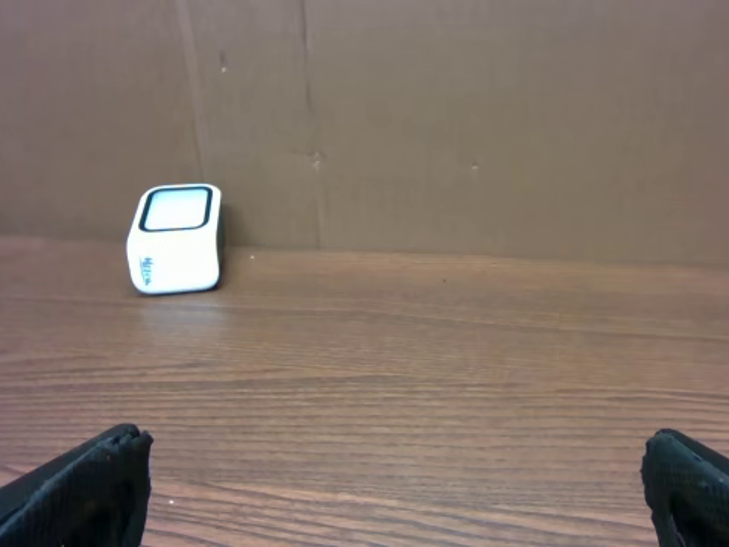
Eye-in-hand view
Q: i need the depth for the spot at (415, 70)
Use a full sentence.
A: The distance from the camera to the spot at (415, 70) comes out to 54.0 centimeters.
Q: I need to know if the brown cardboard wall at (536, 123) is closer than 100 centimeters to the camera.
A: yes
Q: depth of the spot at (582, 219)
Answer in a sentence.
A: The distance between the lens and the spot at (582, 219) is 57.7 centimeters.
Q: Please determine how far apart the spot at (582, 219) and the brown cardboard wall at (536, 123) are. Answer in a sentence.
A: The vector from the spot at (582, 219) to the brown cardboard wall at (536, 123) has a length of 13.1 centimeters.
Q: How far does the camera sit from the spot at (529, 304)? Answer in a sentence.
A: The z-distance from the camera to the spot at (529, 304) is 50.6 centimeters.
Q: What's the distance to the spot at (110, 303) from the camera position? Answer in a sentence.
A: The range from the camera to the spot at (110, 303) is 53.9 centimeters.
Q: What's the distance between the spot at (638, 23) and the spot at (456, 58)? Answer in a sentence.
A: The straight-line distance between the spot at (638, 23) and the spot at (456, 58) is 18.8 centimeters.
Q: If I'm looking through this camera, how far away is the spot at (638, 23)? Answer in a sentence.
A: The spot at (638, 23) has a depth from the camera of 47.6 centimeters.
